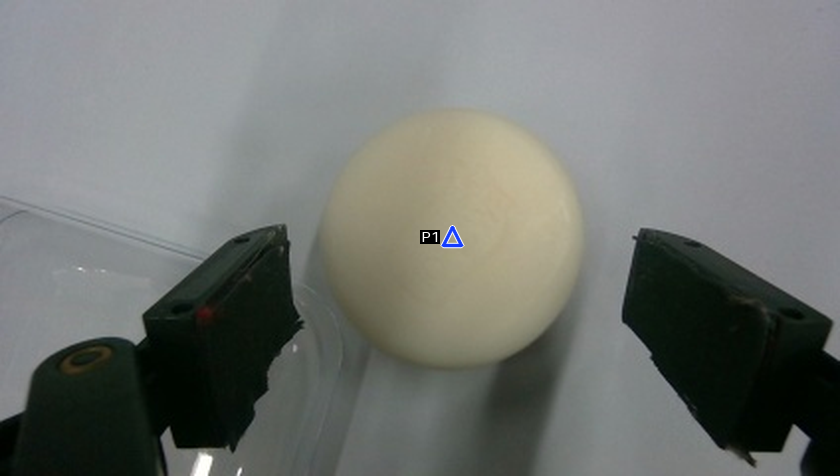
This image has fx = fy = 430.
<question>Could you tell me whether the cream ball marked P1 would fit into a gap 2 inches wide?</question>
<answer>No</answer>
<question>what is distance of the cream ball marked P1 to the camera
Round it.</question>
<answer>4 inches, roughly.</answer>
